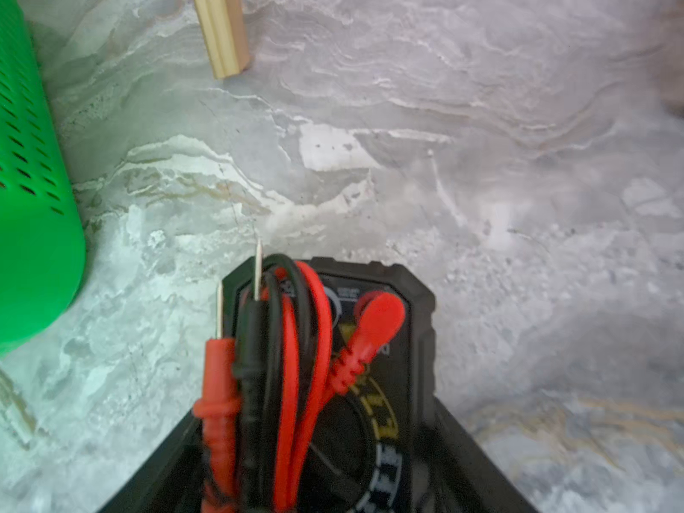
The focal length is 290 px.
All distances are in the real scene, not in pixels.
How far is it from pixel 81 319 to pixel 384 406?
0.480ft

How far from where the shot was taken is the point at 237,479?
0.062 metres

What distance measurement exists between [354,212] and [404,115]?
0.143ft

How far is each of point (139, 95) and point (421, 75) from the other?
140 millimetres

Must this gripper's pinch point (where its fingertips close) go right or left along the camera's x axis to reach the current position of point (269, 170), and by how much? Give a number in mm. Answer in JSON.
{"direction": "left", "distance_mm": 24}

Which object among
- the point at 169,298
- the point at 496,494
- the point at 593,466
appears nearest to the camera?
the point at 496,494

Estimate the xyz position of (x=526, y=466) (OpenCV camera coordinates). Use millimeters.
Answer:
(59, 64, 100)

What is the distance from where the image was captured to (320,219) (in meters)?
0.120

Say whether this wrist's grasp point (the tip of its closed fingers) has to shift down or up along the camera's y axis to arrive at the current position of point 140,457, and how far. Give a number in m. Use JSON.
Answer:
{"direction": "down", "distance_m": 0.030}

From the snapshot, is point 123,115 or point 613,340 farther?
point 123,115

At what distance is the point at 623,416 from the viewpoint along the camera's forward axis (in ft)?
0.326

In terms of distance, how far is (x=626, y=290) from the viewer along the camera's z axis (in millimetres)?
104

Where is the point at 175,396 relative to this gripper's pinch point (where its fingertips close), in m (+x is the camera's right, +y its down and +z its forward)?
(-0.063, 0.006, 0.021)

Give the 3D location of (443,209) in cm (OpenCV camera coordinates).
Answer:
(3.8, -1.7, 11.4)

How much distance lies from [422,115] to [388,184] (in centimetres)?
3.1

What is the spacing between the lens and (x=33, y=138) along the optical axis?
0.114m

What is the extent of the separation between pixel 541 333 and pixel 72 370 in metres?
0.197

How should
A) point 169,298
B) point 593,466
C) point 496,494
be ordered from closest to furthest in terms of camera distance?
point 496,494 → point 593,466 → point 169,298

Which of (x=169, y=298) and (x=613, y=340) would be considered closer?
(x=613, y=340)

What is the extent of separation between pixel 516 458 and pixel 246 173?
0.467ft

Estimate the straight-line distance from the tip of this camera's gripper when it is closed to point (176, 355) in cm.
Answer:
6.9

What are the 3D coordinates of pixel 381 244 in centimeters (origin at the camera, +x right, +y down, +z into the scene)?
(1.5, -0.4, 11.5)

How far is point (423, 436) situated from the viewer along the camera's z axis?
0.071 m

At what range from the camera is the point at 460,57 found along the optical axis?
0.401ft

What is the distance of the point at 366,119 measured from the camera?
4.85 inches

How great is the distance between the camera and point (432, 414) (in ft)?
0.242

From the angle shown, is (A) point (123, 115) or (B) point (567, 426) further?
(A) point (123, 115)
